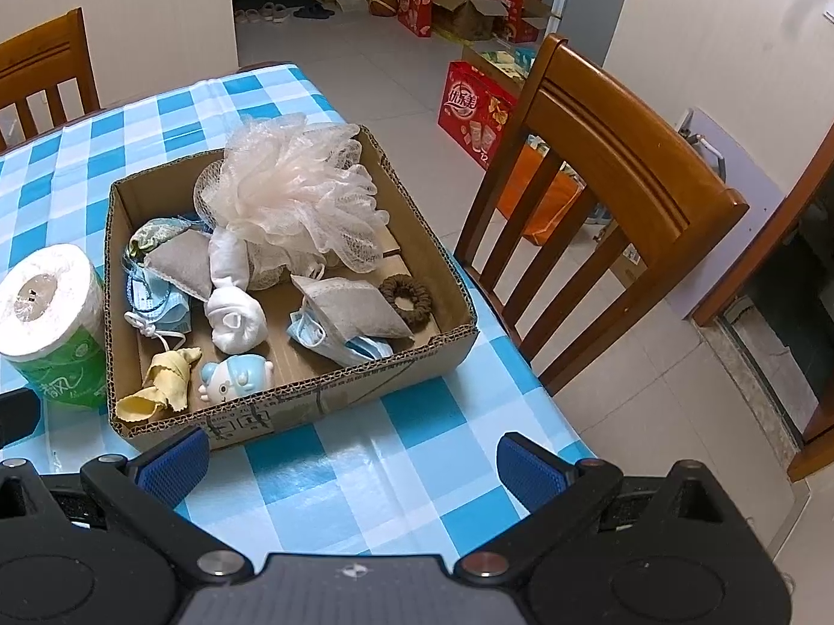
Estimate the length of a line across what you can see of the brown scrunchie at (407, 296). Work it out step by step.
True size ≈ 4.9 cm
Edge pixels: (391, 276), (428, 321)
Apparent size = √((428 − 391)² + (321 − 276)²) = 58 px
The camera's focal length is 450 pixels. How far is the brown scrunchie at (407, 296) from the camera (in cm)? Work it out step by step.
Distance from the camera = focal length × true size ÷ apparent size = 450 × 4.9 ÷ 58 = 38.0 cm
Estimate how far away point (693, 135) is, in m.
1.072
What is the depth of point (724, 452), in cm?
106.6
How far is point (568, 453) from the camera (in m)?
0.323
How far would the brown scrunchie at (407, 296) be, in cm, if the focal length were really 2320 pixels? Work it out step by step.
Distance from the camera = focal length × true size ÷ apparent size = 2320 × 4.9 ÷ 58 = 196.0 cm
